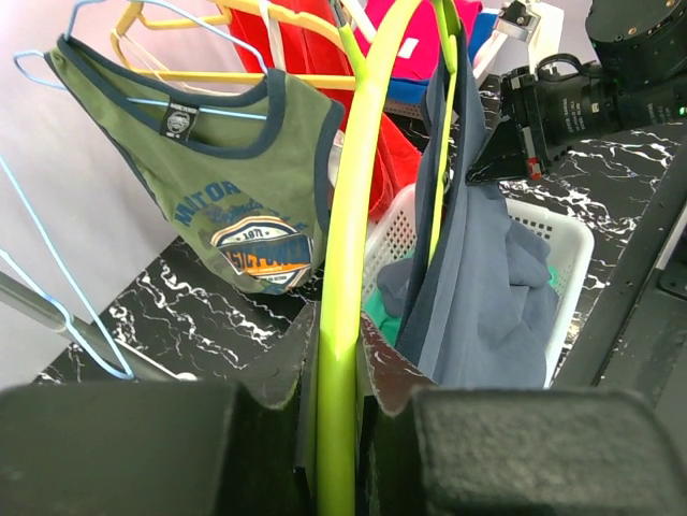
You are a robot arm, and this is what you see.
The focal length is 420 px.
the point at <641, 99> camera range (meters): 0.32
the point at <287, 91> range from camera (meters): 0.39
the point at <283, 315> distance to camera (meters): 0.68
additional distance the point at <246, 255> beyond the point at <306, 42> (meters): 0.22
